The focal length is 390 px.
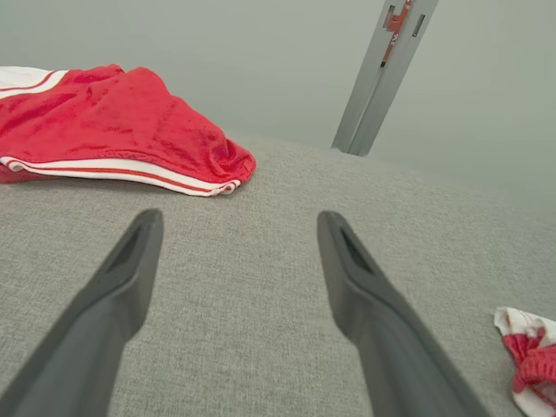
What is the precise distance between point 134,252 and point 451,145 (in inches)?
31.04

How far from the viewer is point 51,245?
21.9 cm

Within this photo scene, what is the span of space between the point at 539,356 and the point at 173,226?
0.742 feet

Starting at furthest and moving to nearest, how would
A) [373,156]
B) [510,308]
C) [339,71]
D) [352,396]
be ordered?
[373,156] > [339,71] > [510,308] > [352,396]

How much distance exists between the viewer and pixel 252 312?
22.1 cm

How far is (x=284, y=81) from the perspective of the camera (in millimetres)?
696

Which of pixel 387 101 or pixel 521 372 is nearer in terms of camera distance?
pixel 521 372

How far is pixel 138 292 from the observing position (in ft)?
0.26

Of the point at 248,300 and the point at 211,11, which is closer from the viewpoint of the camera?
the point at 248,300

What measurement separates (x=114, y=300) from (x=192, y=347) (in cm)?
13.5

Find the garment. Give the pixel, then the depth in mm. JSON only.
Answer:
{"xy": [86, 119], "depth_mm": 296}

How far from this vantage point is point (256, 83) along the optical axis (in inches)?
27.49

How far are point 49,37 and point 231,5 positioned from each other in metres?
0.34

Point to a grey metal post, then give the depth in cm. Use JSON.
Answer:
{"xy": [393, 40], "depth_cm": 66.4}

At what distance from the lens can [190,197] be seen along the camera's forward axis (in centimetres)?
28.9

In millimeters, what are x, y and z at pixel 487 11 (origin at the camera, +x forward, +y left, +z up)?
(639, -331, 314)

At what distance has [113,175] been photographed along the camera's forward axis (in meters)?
0.27

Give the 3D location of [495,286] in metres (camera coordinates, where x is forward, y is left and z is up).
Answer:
(0.300, -0.157, -0.057)

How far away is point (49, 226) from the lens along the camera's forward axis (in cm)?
23.1
